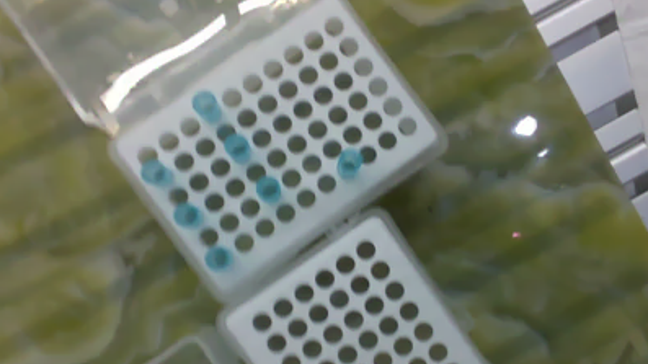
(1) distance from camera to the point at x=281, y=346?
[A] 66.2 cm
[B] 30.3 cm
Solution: B
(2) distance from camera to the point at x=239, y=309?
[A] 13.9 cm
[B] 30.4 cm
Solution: B
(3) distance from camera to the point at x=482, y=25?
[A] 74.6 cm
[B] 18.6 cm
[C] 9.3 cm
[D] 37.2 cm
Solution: D
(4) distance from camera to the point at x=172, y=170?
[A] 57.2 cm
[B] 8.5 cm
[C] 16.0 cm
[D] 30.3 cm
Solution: D
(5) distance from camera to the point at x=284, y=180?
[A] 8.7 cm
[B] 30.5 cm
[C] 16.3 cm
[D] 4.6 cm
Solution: B
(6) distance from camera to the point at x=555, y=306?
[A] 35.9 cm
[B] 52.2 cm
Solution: A
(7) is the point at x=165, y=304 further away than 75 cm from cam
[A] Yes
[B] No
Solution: B
